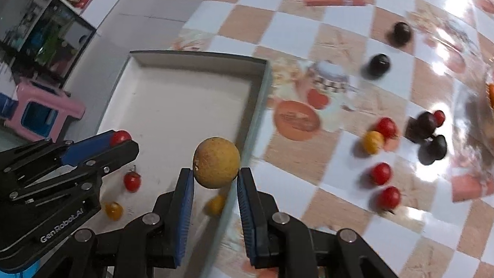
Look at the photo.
**Looking at the picture, what's the actual width of the tan round fruit? [mm]**
~23 millimeters

**Tell me how far into the scene the checked table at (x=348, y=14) sits, measured from the camera. [mm]**
~236 millimeters

**the red tomato or the pink stool nearer to camera**
the red tomato

